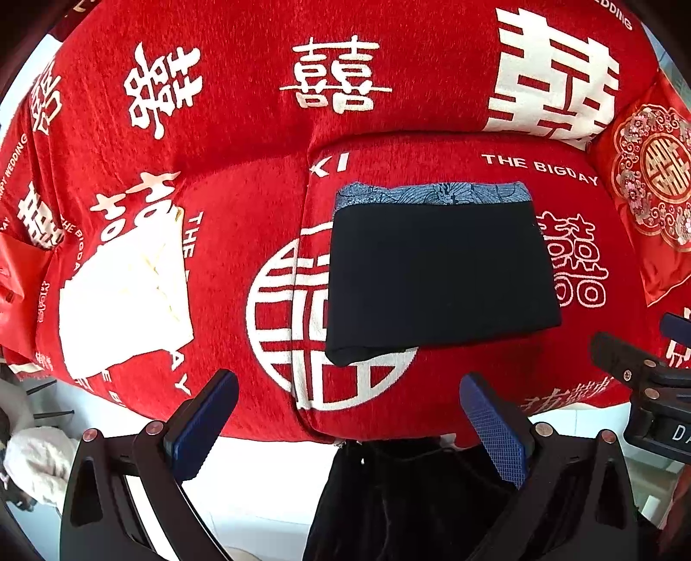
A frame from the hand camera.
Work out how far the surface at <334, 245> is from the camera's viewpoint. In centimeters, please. around 30.1 centimeters
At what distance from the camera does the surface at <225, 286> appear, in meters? around 0.390 meters
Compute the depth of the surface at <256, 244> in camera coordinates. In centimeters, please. around 40.3 centimeters
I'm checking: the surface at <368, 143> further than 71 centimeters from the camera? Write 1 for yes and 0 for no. 0
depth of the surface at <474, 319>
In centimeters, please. around 24.7 centimeters
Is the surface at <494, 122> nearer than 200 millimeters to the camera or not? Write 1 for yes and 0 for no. 0
